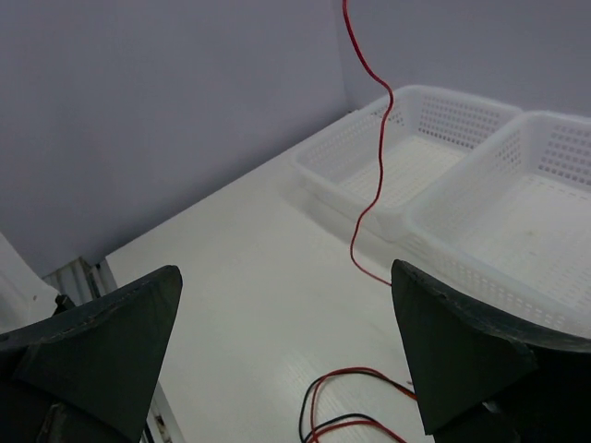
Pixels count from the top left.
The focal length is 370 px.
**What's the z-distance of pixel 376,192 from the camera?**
68.1 centimetres

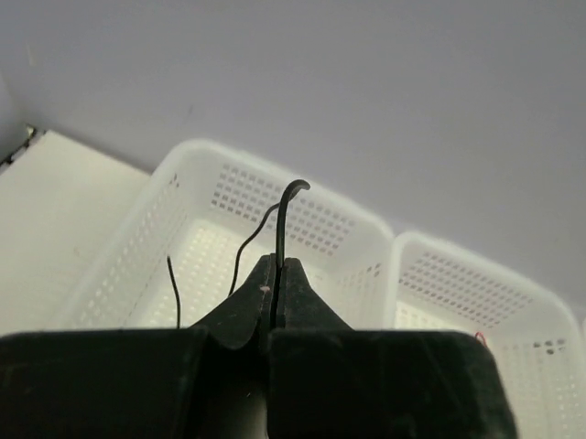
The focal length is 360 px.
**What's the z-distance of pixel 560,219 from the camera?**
35.2 centimetres

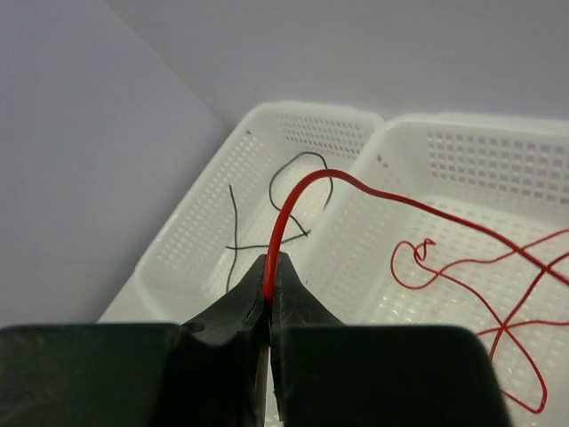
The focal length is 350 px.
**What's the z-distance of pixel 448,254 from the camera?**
37.6 centimetres

